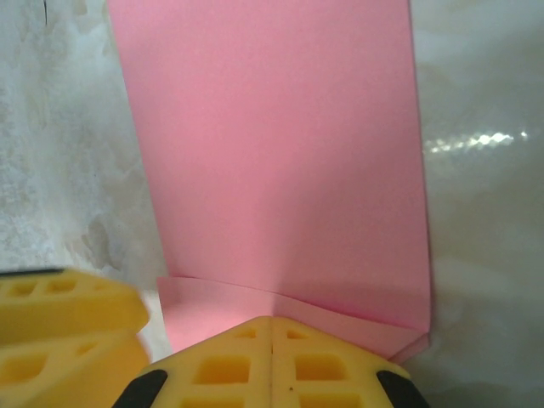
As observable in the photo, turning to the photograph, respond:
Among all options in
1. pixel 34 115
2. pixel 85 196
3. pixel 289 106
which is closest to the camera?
pixel 289 106

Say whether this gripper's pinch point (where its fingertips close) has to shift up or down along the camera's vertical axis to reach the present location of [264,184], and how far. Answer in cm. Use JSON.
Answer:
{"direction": "up", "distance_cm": 4.1}

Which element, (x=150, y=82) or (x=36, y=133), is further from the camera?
(x=36, y=133)

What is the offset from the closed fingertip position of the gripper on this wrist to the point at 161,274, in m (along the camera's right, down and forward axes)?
(-0.044, -0.009, 0.039)

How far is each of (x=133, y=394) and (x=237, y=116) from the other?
0.209ft

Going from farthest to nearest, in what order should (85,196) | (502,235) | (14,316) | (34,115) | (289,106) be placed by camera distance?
(34,115), (85,196), (14,316), (289,106), (502,235)

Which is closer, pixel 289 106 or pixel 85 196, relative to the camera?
pixel 289 106

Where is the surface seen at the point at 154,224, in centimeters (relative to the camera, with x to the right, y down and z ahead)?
(-4.5, 0.7, 12.7)

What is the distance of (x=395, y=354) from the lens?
7.0 centimetres

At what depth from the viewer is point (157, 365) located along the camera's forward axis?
0.216 feet

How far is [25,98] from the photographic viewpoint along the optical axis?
0.195m

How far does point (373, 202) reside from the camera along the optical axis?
66 millimetres

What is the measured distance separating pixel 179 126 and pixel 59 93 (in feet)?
0.322

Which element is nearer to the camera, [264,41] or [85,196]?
[264,41]

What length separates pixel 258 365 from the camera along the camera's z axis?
0.214 feet

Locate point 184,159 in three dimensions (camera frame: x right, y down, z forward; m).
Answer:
(-0.027, -0.015, 0.104)

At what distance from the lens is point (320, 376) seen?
0.072 meters

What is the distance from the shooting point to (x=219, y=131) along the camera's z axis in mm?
91

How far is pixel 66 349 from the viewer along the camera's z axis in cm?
9.3

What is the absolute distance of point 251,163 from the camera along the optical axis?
0.281ft

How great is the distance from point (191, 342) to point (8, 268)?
37.8 centimetres

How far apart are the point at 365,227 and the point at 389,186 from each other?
10 mm

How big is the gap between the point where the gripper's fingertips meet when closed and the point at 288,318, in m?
0.009

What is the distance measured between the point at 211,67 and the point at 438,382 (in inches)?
3.52

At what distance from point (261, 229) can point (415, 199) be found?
4.1 centimetres

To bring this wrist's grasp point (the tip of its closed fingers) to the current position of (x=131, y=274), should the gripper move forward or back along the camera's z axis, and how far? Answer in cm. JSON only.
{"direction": "forward", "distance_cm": 6.0}

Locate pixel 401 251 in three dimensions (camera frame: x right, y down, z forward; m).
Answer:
(0.025, 0.008, 0.065)
